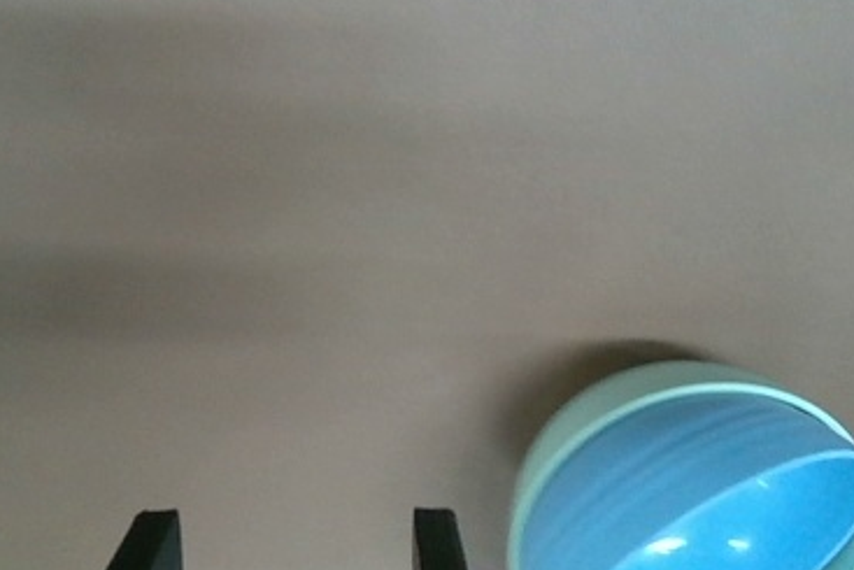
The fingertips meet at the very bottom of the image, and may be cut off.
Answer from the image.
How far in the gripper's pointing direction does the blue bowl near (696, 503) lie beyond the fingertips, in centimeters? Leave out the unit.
10.4

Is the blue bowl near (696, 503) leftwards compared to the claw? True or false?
False.

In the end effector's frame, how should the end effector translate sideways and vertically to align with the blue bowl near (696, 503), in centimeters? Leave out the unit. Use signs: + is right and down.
[11.4, 3.4]

